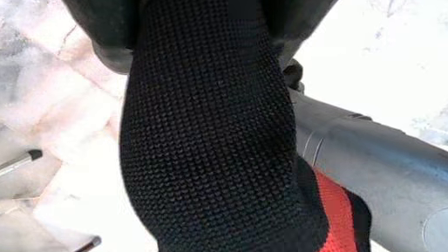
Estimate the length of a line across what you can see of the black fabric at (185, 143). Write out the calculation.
Physical span ≈ 3.3 cm
Opposite edges: (121, 162), (292, 113)
Span in pixels = sqrt((292 - 121)^2 + (162 - 113)^2) = 178 px
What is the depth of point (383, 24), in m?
0.834
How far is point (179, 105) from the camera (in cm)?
6.0
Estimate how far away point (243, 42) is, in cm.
6.4
